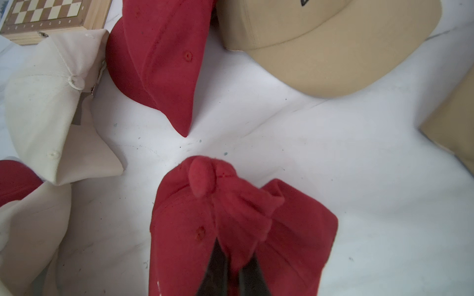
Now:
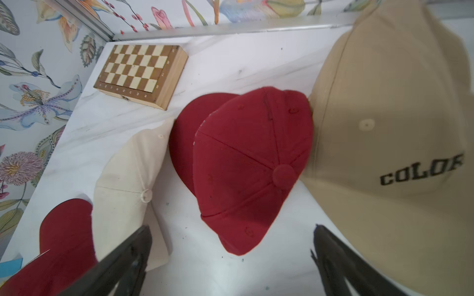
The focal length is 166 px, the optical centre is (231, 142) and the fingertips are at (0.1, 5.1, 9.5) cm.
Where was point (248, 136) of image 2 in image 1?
out of view
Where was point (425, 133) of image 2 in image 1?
out of view
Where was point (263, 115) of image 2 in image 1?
out of view
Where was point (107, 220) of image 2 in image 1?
[26, 111]
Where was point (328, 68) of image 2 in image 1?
out of view
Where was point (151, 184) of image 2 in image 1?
[82, 74]
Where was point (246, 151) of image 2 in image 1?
out of view
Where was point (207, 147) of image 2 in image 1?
out of view
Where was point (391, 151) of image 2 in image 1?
out of view
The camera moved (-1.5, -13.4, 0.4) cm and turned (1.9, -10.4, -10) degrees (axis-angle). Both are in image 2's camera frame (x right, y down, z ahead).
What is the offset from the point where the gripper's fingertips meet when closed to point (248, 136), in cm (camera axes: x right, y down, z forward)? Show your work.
Match in image 1: out of view, so can't triangulate
Estimated depth ~ 13.3 cm
Right of the camera = (x - centre x) * depth / focal length = (248 - 231) * 13.3 / 166 = 1.4 cm
Down from the camera = (y - centre y) * depth / focal length = (136 - 142) * 13.3 / 166 = -0.5 cm
From the fingertips = (right, down, depth) - fingertips = (1.4, -0.5, 13.3) - (0.1, 5.1, 9.5) = (1.3, -5.6, 3.8) cm
Is that point where the fingertips would close? no
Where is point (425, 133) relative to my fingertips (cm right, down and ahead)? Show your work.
Match in image 1: out of view, so can't triangulate
Estimated depth ~ 10.2 cm
Right of the camera = (x - centre x) * depth / focal length = (425 - 231) * 10.2 / 166 = 11.9 cm
Down from the camera = (y - centre y) * depth / focal length = (133 - 142) * 10.2 / 166 = -0.6 cm
From the fingertips = (right, down, depth) - fingertips = (11.9, -0.6, 10.2) - (0.1, 5.1, 9.5) = (11.8, -5.7, 0.7) cm
Is that point where the fingertips would close? no
